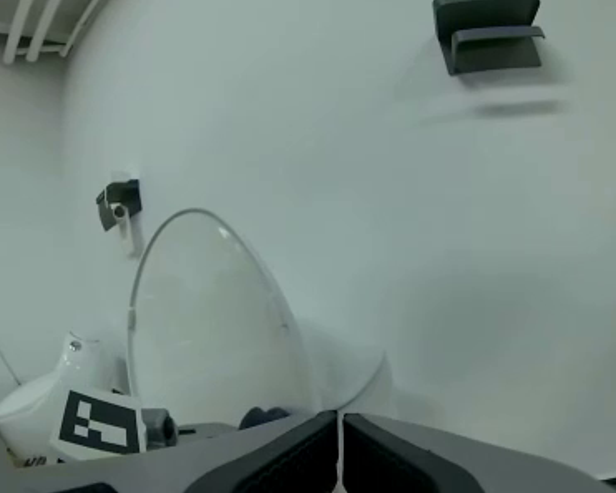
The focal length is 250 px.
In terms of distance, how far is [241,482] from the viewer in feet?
0.16

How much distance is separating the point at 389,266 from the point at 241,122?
0.47 meters

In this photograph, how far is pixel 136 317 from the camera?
1.126ft

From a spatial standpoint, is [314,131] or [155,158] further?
[155,158]

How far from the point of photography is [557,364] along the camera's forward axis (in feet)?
0.95

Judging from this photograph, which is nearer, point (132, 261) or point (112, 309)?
point (132, 261)

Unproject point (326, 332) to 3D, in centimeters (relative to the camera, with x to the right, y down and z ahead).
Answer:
(3.7, 18.6, 51.8)

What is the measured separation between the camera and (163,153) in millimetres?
730

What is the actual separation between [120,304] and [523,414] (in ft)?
4.79

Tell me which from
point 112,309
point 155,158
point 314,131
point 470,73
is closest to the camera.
point 470,73

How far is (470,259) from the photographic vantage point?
370mm

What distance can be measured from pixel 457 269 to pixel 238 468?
16.93 inches

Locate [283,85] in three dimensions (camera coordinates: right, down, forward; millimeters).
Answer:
(-60, -349, 516)

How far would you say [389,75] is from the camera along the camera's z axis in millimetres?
410

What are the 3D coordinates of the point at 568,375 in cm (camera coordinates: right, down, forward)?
(48.5, 22.3, 27.5)

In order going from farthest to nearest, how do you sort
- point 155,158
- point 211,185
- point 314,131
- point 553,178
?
point 155,158 → point 211,185 → point 314,131 → point 553,178

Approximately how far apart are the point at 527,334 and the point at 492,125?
1.209ft

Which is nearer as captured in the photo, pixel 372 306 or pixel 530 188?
pixel 530 188

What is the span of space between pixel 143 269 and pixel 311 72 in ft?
1.56

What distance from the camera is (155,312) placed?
327 millimetres

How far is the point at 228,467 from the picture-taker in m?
0.06

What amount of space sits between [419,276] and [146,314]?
44.8cm

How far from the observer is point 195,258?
0.909 ft
